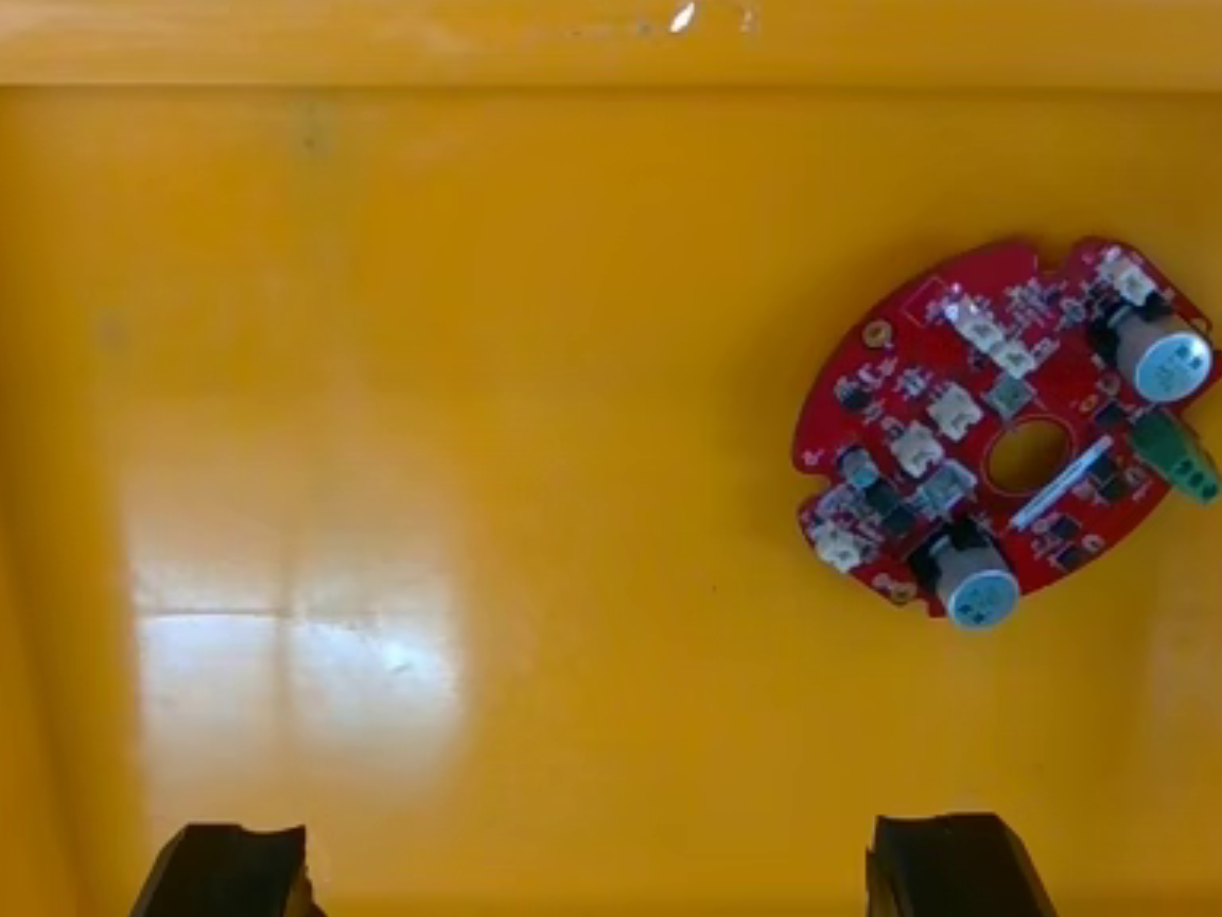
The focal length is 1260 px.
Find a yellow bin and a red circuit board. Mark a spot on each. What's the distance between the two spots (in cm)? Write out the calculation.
Yellow bin: at (367, 211), depth ≈ 25.2 cm
Red circuit board: at (930, 386), depth ≈ 25.4 cm
Difference across the image ≈ 11.9 cm
Depth difference = 25.4 - 25.2 = 0.2 cm
Total distance = √(difference across the image² + depth difference²) = √(11.9² + 0.2²) = 11.9 cm
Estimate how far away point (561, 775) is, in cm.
30.6
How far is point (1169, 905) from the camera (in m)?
0.33
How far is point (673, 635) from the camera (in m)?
0.29
